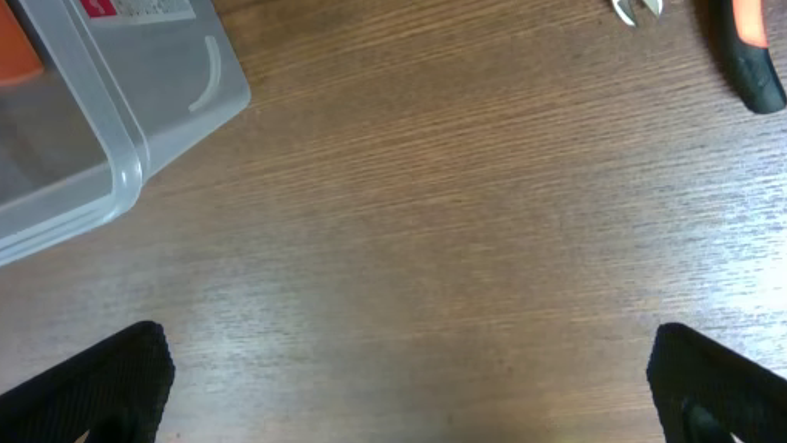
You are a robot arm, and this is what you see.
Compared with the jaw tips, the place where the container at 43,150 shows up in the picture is higher.
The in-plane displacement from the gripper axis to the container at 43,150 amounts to 20.1 centimetres left and 3.5 centimetres down.
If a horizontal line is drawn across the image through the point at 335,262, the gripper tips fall below it.
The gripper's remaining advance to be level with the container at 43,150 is 17.8 centimetres.
